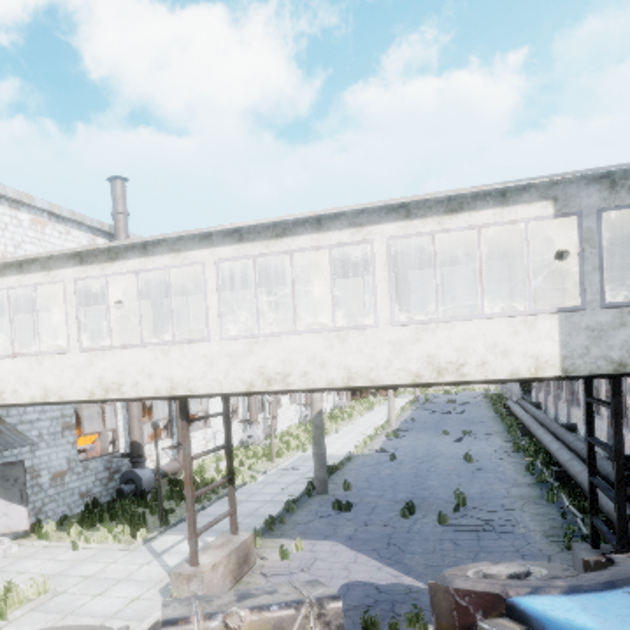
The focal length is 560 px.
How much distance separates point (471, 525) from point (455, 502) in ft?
8.55

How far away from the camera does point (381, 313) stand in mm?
9872

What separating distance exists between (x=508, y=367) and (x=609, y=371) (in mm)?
1458

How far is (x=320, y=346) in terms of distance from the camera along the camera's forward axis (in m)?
10.1

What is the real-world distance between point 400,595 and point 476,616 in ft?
24.9

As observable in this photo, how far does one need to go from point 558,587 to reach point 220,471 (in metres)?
22.3

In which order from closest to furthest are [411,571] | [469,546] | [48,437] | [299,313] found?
[411,571] < [469,546] < [48,437] < [299,313]

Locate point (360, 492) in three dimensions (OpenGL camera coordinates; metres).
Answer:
(1.73, -6.82, -20.89)

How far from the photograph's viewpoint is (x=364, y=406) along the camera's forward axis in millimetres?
60535

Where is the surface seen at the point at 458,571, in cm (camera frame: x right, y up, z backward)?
(148, -265, -560)

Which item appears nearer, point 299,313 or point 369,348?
point 369,348

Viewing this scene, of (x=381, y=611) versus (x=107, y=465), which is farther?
(x=107, y=465)

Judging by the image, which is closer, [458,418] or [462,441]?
[462,441]

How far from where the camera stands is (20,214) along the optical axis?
19.0 meters

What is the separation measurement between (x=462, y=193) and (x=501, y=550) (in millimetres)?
9139

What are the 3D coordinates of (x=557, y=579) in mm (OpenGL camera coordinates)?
(1925, -2121, -4360)

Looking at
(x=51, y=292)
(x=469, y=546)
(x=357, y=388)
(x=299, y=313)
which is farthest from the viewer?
(x=299, y=313)

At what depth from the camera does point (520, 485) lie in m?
20.6

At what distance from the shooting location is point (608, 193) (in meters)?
9.17

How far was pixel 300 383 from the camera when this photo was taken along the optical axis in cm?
1014

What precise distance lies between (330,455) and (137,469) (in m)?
11.7

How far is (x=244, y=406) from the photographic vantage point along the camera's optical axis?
36646 millimetres

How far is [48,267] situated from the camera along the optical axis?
460 inches
